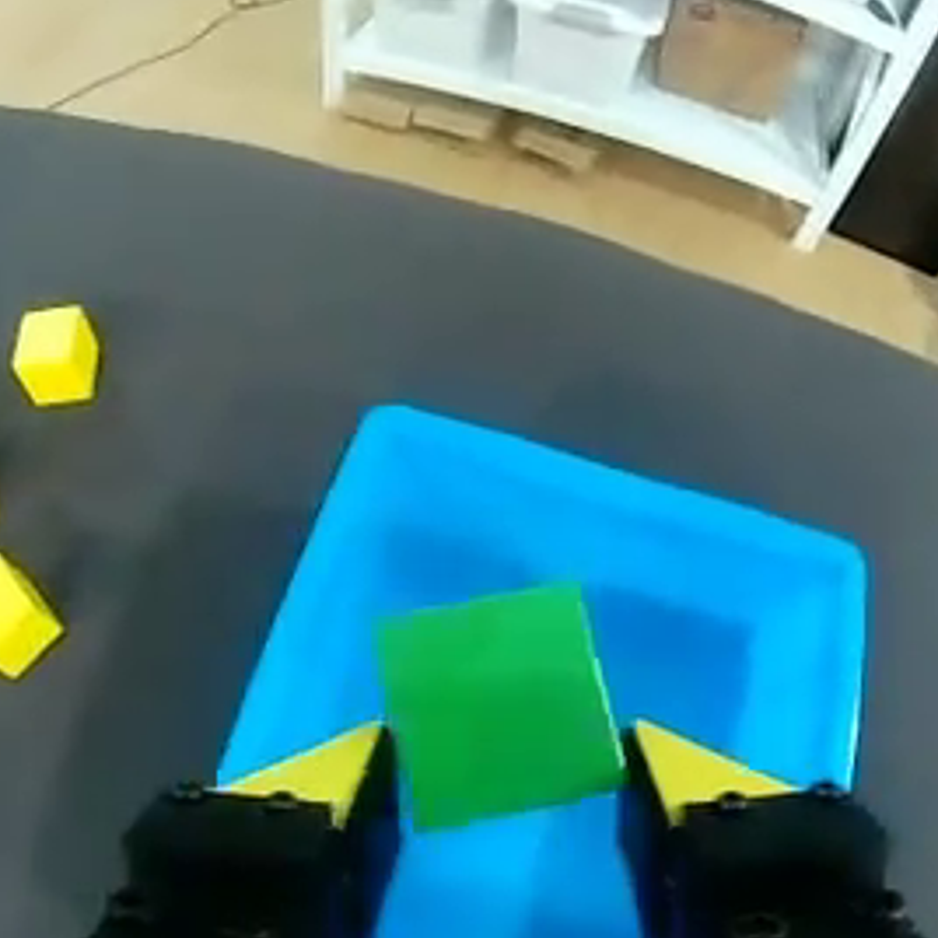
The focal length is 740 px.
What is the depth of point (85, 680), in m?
0.232
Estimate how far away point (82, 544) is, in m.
0.257
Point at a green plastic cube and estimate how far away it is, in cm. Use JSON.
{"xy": [502, 705], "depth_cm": 11.3}
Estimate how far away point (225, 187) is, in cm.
35.9
